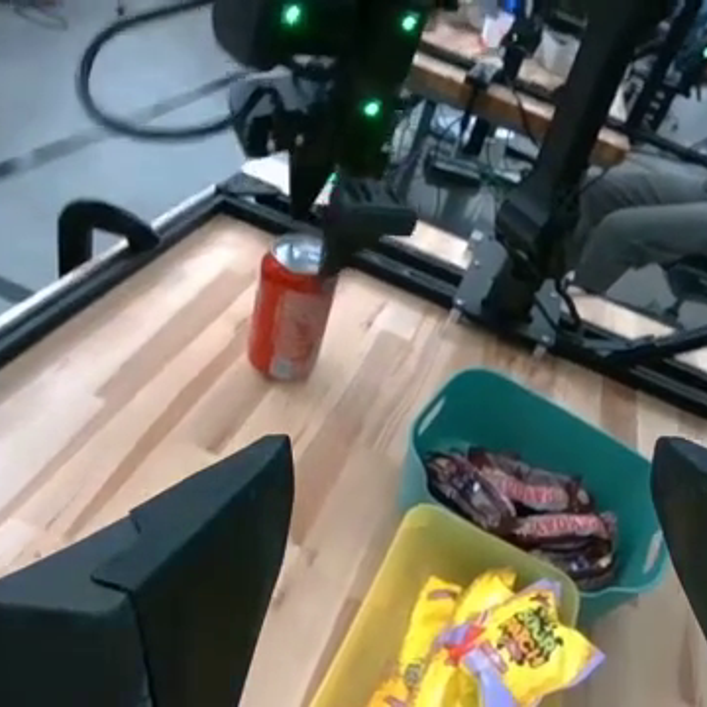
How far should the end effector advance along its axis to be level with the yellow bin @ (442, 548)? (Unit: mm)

278 mm

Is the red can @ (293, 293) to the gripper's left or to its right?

Left

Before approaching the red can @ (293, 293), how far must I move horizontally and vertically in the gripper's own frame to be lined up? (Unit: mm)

Left: 117 mm and down: 73 mm

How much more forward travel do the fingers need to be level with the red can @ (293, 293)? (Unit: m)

0.412 m

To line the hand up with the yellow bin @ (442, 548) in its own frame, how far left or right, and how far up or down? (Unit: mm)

Right: 3 mm and down: 222 mm

